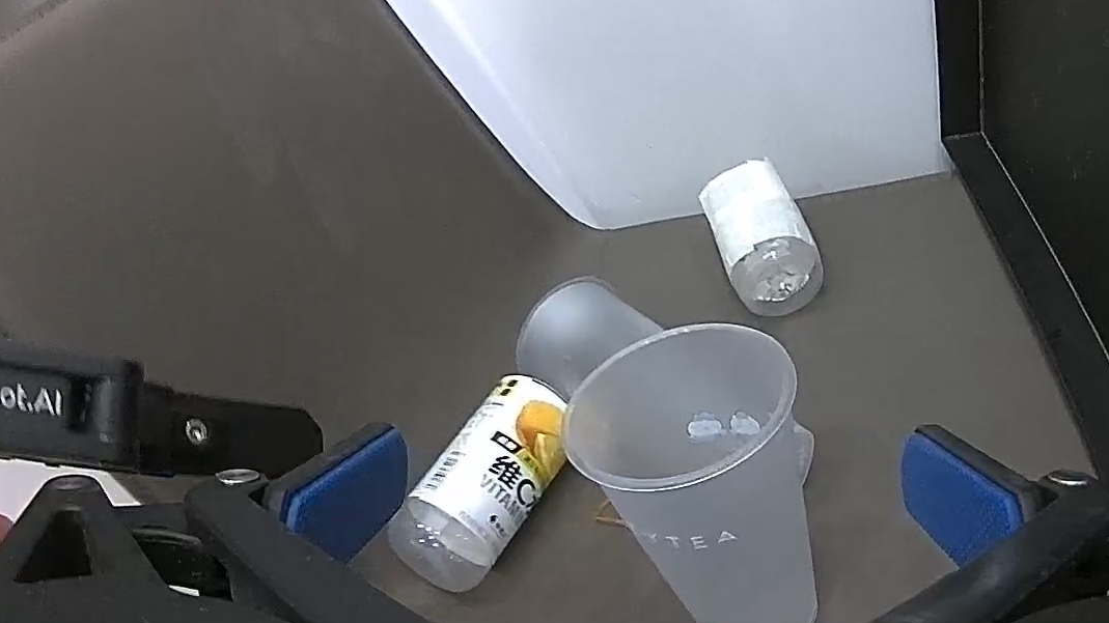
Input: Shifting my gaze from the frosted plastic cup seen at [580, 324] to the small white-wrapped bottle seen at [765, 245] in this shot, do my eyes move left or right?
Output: right
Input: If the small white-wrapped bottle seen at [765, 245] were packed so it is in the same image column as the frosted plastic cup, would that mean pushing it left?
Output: yes
